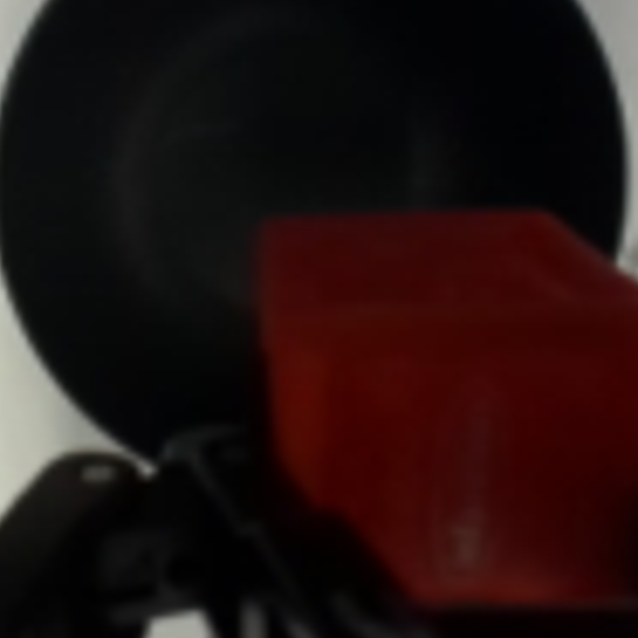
The distance from the red cube located at (463, 408) to the surface at (126, 65) is 19.2 centimeters.
From the surface at (133, 58) to the black bowl located at (236, 85) it is 3.6 centimeters.
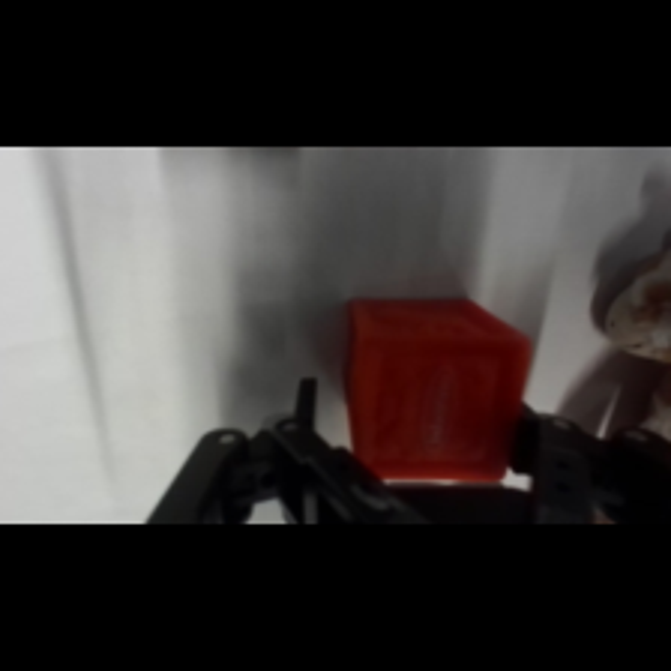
The distance from the surface at (274, 166) to the red cube located at (426, 387) is 10.4 centimeters.
From the white table located at (136, 345) to the surface at (498, 283) it is 16.7 centimeters.
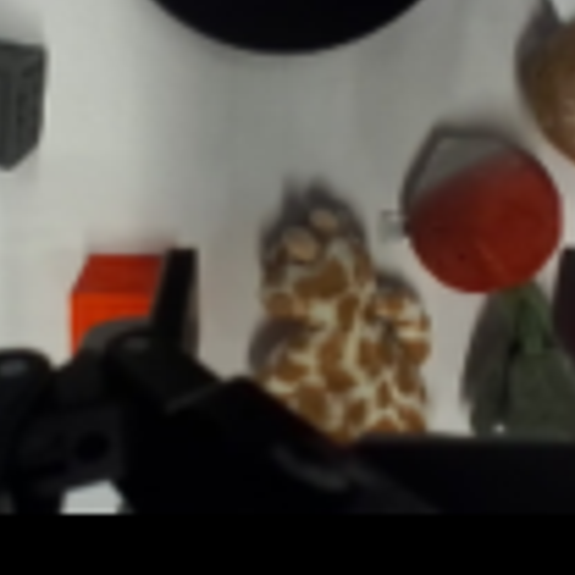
The distance from the red ball located at (478, 207) to the red cube located at (124, 295) is 19.1 centimeters.
From the surface at (212, 85) to the spotted giraffe-patterned plush located at (340, 328) it is 15.5 centimeters.
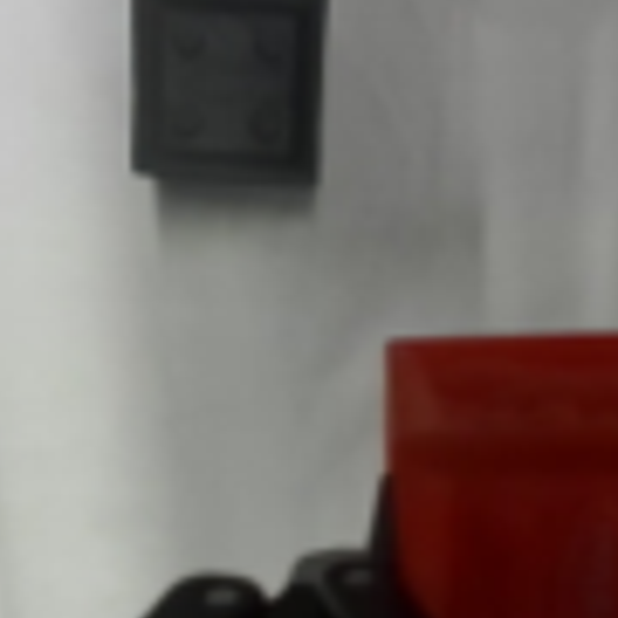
The distance from the red cube located at (580, 525) to the small dark grey cube located at (230, 78) is 18.7 centimeters.
From the surface at (580, 188) to the surface at (72, 181) it is 18.2 centimeters.
